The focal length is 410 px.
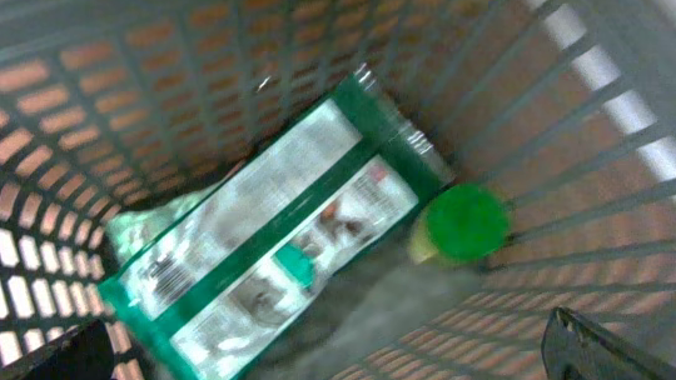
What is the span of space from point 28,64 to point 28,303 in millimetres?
148

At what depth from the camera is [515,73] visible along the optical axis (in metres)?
0.324

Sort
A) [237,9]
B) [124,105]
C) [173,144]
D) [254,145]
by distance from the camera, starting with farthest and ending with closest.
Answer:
1. [254,145]
2. [173,144]
3. [124,105]
4. [237,9]

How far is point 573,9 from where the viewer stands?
0.267m

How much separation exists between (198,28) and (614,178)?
292 mm

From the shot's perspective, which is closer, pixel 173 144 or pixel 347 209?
pixel 173 144

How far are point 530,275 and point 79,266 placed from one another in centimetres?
38.2

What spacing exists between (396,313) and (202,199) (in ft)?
0.716

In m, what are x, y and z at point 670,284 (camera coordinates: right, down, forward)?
(0.187, 0.053, 0.234)

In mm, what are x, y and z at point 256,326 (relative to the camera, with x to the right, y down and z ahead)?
(-71, 118, 345)

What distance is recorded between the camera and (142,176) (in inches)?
14.01

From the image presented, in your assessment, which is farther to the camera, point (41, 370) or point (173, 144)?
point (173, 144)

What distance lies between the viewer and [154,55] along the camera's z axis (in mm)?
248

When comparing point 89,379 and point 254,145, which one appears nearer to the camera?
point 89,379

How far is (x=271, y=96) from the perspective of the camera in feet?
1.149

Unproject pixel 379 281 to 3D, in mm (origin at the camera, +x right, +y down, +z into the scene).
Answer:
(42, 94, 415)

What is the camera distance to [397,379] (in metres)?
0.294

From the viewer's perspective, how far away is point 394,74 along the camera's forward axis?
0.412 meters

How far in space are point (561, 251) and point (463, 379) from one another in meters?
0.153

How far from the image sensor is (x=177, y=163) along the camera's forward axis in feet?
1.199

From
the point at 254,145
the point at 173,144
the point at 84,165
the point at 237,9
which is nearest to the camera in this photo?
the point at 237,9

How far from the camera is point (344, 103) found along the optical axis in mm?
388

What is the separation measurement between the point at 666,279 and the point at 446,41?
243 mm
